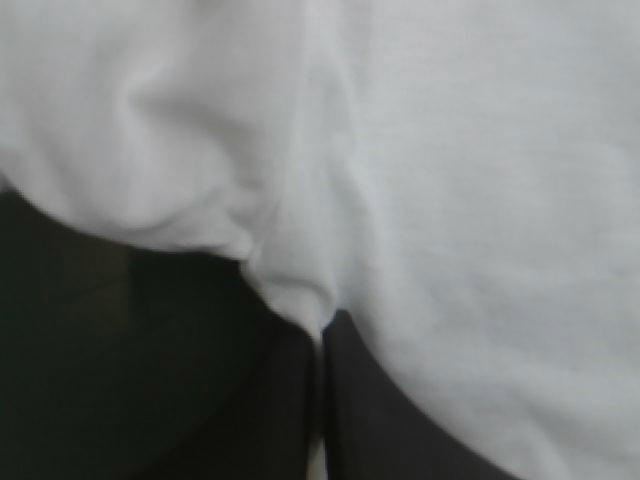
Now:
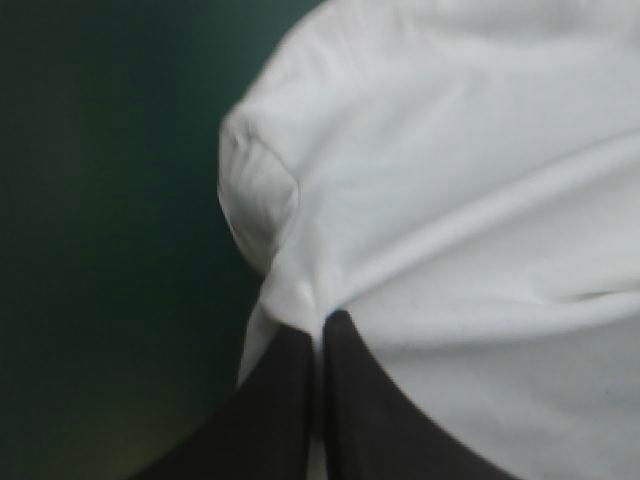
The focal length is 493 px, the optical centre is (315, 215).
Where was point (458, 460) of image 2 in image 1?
on the gripper
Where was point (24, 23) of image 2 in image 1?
out of view
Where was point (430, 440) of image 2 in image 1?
on the gripper
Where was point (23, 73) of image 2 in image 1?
out of view
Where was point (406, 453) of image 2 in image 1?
on the gripper
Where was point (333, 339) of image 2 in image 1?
on the gripper
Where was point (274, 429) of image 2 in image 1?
on the gripper
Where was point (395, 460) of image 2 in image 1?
on the gripper
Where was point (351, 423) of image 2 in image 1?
on the gripper
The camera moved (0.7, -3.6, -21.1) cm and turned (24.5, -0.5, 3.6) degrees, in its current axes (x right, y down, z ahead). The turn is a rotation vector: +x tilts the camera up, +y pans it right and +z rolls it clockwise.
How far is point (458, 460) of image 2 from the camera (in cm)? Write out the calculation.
Same point in image 1: it moves with the camera, so can't triangulate
Estimated depth ≈ 6.2 cm
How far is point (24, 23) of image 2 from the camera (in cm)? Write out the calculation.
Same point in image 1: out of view, so can't triangulate
Estimated depth ≈ 36.3 cm
